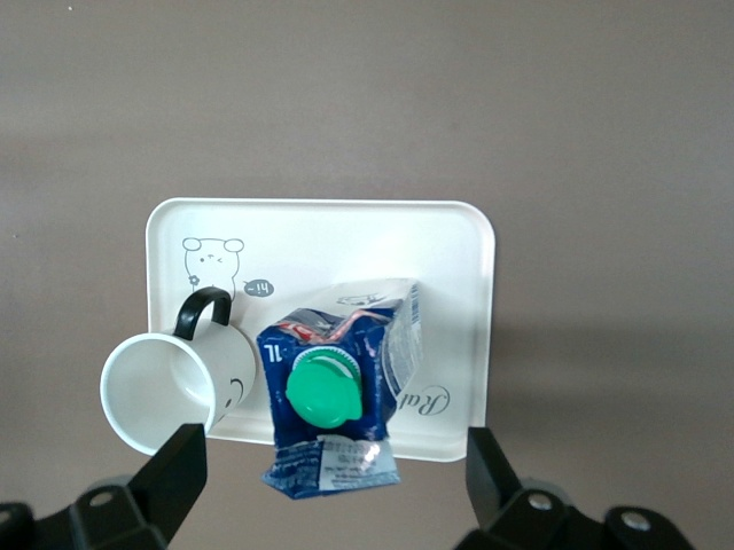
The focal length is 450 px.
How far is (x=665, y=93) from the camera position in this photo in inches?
13.09

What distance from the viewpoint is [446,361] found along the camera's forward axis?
1.215 ft

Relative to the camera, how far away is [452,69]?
354mm

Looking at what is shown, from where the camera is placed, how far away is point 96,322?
425 millimetres

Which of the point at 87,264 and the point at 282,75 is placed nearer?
the point at 282,75

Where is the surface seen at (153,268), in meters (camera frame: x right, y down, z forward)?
(-0.197, -0.007, 0.401)

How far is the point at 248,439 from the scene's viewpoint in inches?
15.90

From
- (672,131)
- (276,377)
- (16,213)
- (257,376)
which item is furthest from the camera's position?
(16,213)

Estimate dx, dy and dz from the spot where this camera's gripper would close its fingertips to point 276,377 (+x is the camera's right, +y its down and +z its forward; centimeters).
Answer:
(-2.9, -1.6, 2.9)

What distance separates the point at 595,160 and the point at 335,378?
28.5 cm

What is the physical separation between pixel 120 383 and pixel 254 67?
28.0 centimetres

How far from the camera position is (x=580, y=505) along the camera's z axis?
373 millimetres

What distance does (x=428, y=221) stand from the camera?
362 millimetres

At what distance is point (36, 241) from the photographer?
42.7 cm

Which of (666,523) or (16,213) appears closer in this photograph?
(666,523)

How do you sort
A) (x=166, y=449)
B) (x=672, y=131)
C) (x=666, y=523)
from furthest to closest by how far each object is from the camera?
(x=672, y=131)
(x=166, y=449)
(x=666, y=523)

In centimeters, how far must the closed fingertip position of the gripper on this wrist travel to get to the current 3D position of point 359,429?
2.5

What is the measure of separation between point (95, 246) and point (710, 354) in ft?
1.772

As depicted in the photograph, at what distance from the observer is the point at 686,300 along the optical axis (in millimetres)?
345

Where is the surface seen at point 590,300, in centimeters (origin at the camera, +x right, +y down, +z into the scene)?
(17.7, 1.9, 35.6)

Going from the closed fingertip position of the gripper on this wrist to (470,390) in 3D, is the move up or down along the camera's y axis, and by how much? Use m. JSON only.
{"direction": "down", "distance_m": 0.035}

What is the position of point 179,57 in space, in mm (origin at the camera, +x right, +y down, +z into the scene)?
(-168, -193, 388)

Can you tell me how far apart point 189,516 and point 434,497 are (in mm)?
239

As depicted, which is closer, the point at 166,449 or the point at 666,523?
the point at 666,523

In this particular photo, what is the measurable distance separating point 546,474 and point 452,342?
14.1cm

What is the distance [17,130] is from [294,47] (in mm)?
280

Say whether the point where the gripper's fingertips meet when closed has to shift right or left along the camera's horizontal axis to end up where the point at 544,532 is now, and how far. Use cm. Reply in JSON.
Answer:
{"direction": "right", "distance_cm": 4.8}
